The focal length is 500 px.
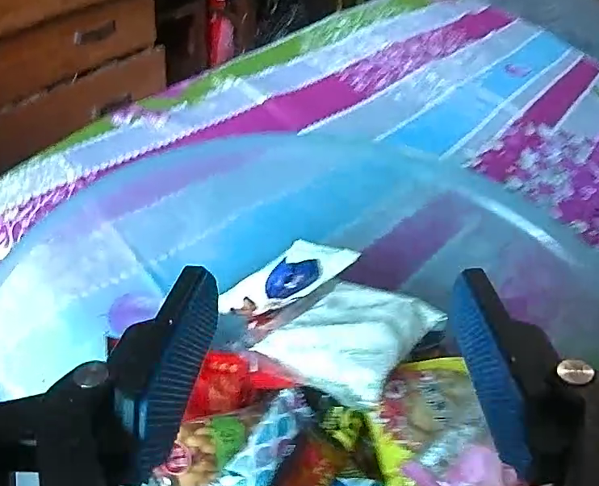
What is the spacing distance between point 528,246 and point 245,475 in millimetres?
207

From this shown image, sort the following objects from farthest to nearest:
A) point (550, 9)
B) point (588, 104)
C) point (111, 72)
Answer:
point (111, 72), point (550, 9), point (588, 104)

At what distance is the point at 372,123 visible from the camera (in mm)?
532

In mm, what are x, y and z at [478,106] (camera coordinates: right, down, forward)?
(225, -167, 575)

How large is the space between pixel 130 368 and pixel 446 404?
0.19m

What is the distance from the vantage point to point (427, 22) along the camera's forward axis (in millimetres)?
722

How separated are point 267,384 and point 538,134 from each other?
480 mm

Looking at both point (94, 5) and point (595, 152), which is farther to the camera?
point (94, 5)

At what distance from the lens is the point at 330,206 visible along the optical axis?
43.2 centimetres

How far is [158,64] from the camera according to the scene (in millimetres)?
1180

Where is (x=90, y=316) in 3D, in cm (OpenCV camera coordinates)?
(-14.9, 5.7, 33.3)

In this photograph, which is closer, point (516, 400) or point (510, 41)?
point (516, 400)

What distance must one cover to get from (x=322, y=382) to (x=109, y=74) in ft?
3.53

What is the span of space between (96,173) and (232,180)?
12.8 centimetres

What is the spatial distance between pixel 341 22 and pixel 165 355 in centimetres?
68.9

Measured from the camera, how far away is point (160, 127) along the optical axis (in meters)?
0.48

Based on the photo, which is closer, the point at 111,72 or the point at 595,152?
the point at 595,152

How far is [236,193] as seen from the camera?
425 mm

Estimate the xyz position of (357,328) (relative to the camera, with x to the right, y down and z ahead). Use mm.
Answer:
(31, 48, 273)

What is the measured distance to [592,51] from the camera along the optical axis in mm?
760

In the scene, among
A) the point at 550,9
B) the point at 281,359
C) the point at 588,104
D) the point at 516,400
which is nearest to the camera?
the point at 516,400

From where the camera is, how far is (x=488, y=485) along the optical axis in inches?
8.17

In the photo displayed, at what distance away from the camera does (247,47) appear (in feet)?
4.46
